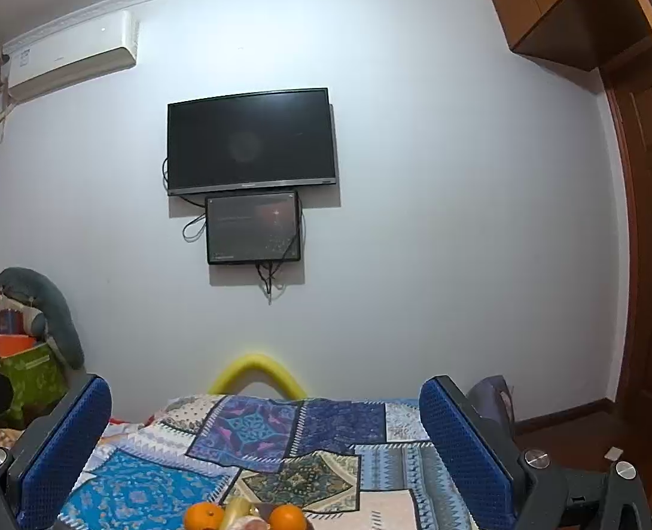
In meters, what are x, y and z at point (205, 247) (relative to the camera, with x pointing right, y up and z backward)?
(-0.521, 0.079, -1.549)

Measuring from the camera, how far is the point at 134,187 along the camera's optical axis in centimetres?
152.3

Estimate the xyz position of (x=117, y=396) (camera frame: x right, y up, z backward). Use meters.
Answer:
(-1.011, -0.658, -1.534)

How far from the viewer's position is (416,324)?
1602 millimetres

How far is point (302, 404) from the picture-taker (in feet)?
2.915

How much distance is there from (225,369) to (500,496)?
5.346 ft

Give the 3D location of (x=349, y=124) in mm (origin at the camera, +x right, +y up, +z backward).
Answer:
(120, 620, -1567)

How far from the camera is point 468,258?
63.29 inches

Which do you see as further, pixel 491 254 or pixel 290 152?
pixel 491 254

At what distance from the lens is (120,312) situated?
152.9 cm

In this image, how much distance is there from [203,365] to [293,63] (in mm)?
1458

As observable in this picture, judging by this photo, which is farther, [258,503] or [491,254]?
[491,254]

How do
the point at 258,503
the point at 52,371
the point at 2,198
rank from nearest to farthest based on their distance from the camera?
1. the point at 258,503
2. the point at 52,371
3. the point at 2,198

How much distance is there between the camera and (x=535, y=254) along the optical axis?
1628 millimetres

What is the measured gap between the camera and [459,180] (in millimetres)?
1597

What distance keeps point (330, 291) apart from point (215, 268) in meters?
0.509

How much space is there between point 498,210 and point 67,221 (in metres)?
2.097

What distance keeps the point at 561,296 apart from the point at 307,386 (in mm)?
1376

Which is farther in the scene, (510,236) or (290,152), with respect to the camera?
(510,236)

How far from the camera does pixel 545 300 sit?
1640mm

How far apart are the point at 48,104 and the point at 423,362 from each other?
2.376 m

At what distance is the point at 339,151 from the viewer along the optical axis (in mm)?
1568

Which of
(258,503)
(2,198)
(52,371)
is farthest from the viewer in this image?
(2,198)
